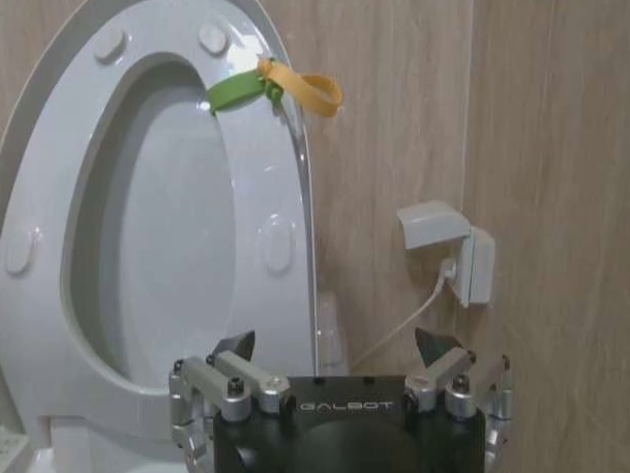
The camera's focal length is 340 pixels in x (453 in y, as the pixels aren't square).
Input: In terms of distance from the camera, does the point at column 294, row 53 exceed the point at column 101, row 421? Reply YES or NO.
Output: YES.
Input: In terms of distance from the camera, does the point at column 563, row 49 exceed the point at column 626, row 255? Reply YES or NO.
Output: YES.
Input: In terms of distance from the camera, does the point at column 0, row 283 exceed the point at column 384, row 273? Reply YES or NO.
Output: NO.
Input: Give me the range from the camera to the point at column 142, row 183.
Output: 44.2 cm.
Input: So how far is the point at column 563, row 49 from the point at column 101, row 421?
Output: 68.9 cm.
